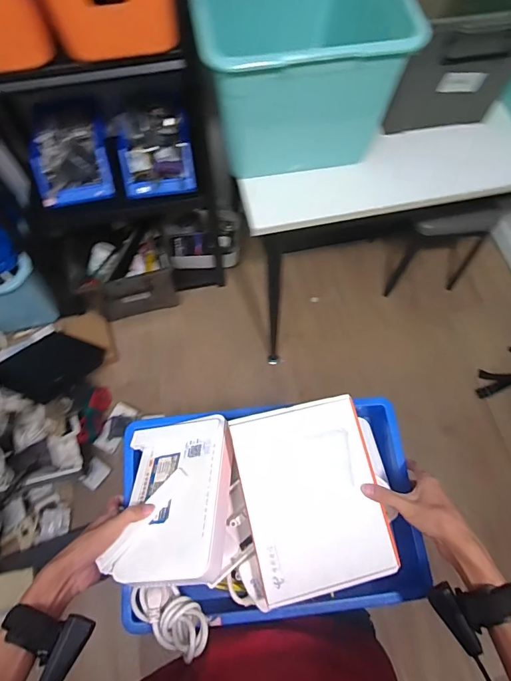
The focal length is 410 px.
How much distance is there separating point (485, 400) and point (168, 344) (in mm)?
1304

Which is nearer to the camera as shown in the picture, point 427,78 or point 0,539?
point 427,78

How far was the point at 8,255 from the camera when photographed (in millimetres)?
1444

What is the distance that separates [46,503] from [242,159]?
4.349ft

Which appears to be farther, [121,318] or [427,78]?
[121,318]

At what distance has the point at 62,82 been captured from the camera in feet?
3.016

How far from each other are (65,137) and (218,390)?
1.011 metres

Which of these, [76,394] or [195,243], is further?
[195,243]

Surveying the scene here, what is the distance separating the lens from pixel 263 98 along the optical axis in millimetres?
878

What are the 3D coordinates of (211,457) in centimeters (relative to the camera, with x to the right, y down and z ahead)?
(-6.1, 16.5, 57.7)

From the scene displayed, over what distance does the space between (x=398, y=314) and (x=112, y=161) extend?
1286 millimetres

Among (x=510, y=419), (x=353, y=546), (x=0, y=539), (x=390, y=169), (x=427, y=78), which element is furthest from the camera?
(x=510, y=419)

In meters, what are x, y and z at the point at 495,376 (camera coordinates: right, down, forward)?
(0.974, 0.147, 1.671)

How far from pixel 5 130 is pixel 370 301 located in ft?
4.921

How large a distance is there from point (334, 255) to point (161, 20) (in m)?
1.183

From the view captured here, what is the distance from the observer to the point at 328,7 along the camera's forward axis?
112.7 centimetres

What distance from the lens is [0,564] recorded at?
138.9 centimetres

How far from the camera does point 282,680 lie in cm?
52.1

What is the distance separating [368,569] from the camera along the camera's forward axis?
1.742 ft

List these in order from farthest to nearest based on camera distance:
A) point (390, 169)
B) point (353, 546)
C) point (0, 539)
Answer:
point (0, 539)
point (390, 169)
point (353, 546)

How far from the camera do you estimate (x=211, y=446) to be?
58.9 cm

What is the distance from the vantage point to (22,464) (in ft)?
4.784

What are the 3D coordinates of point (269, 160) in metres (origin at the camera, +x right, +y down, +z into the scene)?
(0.033, -0.432, 0.989)
